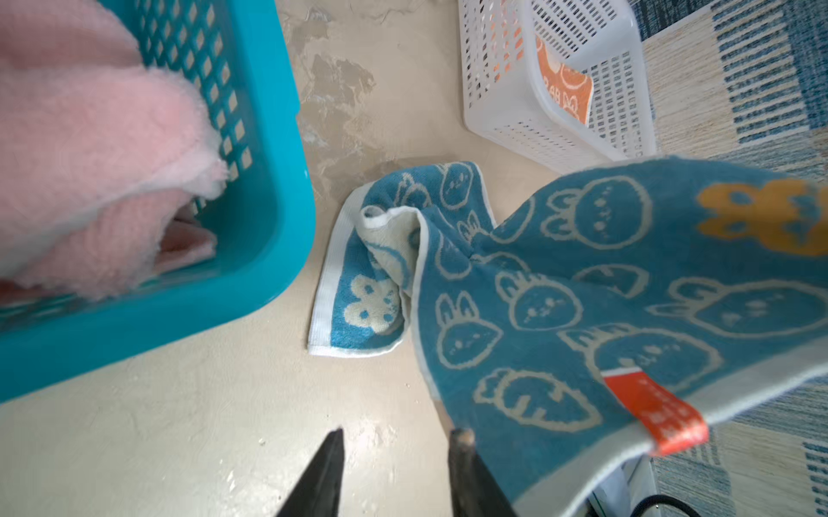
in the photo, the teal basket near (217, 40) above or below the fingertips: Above
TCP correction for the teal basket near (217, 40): Left: 67 mm, up: 105 mm
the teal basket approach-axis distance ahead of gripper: 72 mm
